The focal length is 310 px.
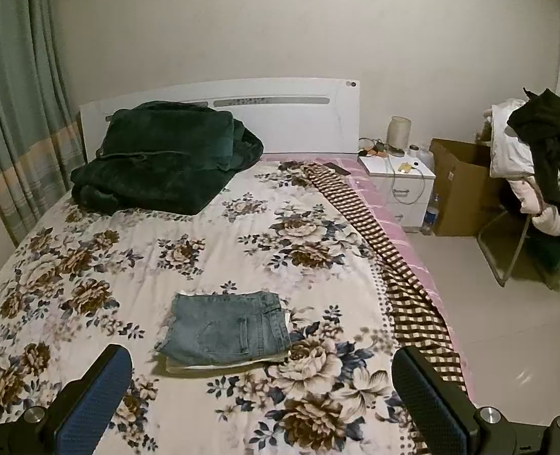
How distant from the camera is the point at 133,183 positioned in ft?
4.540

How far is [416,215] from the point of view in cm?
209.3

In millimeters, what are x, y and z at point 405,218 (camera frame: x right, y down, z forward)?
(891, -74, 2102)

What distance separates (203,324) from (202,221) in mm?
644

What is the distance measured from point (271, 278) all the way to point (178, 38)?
1554 mm

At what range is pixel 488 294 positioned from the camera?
1.695 metres

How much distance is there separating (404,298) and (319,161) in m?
1.163

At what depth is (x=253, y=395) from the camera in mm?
732

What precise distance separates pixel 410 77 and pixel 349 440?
2.020 meters

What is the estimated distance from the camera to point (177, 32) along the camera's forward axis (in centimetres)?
157.7

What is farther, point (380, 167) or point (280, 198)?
point (380, 167)

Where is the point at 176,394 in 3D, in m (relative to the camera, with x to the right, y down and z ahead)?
(-0.277, 0.447, 0.726)

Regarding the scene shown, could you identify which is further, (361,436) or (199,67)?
(199,67)

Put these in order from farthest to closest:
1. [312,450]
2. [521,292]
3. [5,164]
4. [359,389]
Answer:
1. [521,292]
2. [5,164]
3. [359,389]
4. [312,450]

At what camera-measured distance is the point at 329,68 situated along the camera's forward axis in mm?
1745

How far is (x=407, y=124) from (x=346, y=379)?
1.803 meters

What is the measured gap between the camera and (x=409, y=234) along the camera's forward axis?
86.03 inches

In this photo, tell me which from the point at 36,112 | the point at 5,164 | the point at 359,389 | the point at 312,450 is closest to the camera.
the point at 312,450

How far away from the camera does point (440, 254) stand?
201.4 centimetres

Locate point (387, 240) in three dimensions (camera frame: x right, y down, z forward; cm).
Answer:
(45.3, 4.7, 126.3)

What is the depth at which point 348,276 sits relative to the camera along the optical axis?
109.4 centimetres

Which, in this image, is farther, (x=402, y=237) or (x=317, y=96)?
(x=317, y=96)

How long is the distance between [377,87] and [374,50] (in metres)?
0.253
